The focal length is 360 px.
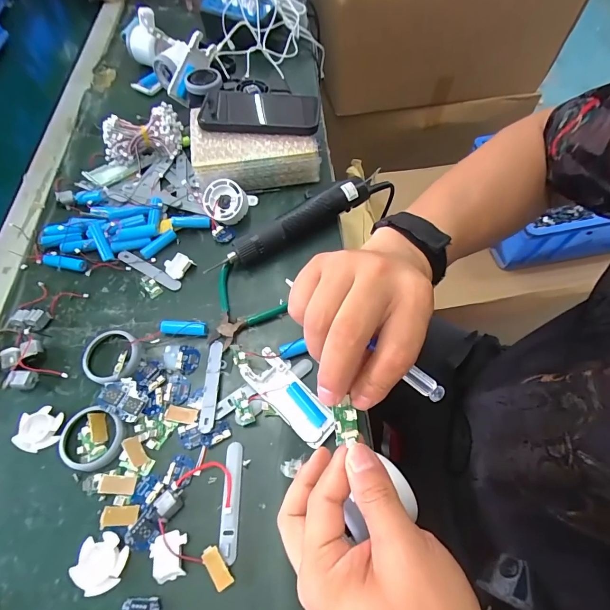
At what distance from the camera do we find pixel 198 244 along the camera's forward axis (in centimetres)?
46.7

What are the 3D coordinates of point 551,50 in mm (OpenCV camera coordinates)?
(751, -775, 1081)

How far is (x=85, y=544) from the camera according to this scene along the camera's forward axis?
0.295 m

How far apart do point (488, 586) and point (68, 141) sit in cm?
70.2

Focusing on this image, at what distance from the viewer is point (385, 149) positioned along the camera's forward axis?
1200 millimetres

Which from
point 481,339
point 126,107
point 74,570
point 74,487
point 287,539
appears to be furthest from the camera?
point 126,107

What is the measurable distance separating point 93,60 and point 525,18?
1125 mm

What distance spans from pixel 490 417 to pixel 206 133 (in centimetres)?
49.0

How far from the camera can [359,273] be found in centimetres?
21.4

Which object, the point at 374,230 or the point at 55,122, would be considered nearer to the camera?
the point at 374,230

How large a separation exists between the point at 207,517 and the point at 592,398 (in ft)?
1.032

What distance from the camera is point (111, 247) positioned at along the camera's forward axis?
0.450m

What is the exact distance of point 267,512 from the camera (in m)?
0.315

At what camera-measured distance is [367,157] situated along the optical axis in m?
1.215

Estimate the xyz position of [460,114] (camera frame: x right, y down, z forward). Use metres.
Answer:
(0.493, -0.606, 1.128)

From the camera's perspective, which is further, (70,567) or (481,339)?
(481,339)

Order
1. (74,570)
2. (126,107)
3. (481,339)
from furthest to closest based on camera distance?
(126,107) → (481,339) → (74,570)

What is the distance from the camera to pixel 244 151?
0.472m

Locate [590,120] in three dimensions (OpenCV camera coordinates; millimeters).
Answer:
(234, -151, 291)

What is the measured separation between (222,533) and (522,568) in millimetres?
224

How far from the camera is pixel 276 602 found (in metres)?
0.287

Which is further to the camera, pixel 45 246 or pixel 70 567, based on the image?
pixel 45 246

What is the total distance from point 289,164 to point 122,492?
0.417m
